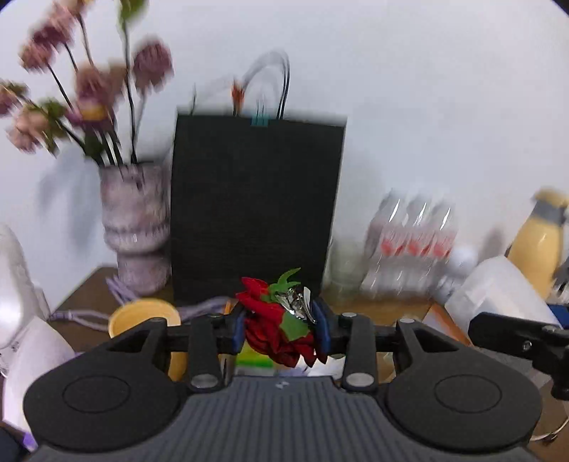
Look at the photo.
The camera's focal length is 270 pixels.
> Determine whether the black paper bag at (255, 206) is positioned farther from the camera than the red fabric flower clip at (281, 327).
yes
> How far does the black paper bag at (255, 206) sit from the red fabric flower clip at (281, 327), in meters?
0.288 m or so.
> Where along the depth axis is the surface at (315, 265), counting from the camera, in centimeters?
The surface at (315, 265) sits about 41.7 cm away.
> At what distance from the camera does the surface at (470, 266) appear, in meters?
I'd say 0.476 m.
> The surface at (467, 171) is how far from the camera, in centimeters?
I'd estimate 47.1 cm.
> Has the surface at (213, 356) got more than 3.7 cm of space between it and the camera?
yes
